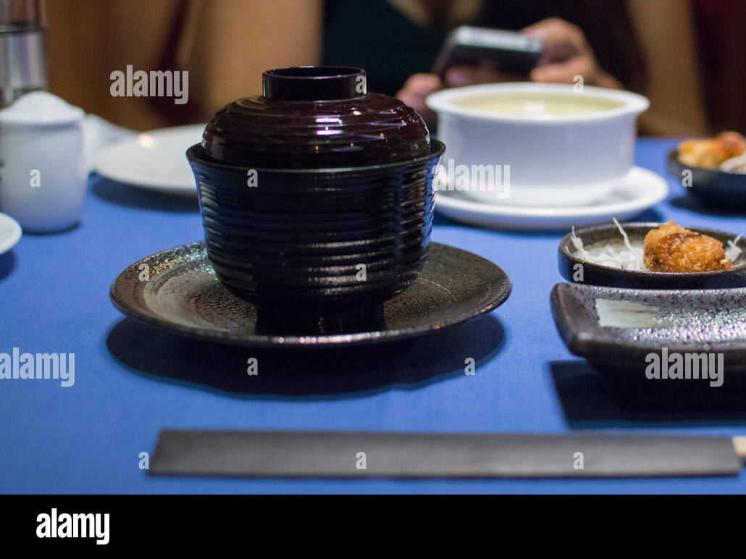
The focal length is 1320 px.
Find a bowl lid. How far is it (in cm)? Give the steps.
Position in the image: (316, 123)
Endpoints: (206, 127), (423, 121)
Size in the image = √((423 - 206)² + (127 - 121)²) = 217 px
True size ≈ 7.8 cm
Depth = focal length · true size / size in the image = 1320 · 7.8 / 217 = 47.4 cm
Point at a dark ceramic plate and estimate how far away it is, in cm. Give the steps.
Position in the image: (235, 318)
Endpoints: (114, 301), (509, 292)
Size in the image = √((509 - 114)² + (301 - 292)²) = 395 px
True size ≈ 15.3 cm
Depth = focal length · true size / size in the image = 1320 · 15.3 / 395 = 51.1 cm
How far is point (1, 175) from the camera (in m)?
0.658
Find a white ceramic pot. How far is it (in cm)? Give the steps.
Position in the image: (536, 143)
Endpoints: (443, 141), (634, 141)
Size in the image = 634 - 443 = 191 px
True size ≈ 9.9 cm
Depth = focal length · true size / size in the image = 1320 · 9.9 / 191 = 68.4 cm
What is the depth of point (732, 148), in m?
0.756
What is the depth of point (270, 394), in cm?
46.1
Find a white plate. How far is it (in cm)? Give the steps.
Position in the image: (561, 216)
Endpoints: (435, 208), (667, 193)
Size in the image = √((667 - 435)² + (208 - 193)²) = 232 px
True size ≈ 11.9 cm
Depth = focal length · true size / size in the image = 1320 · 11.9 / 232 = 67.7 cm
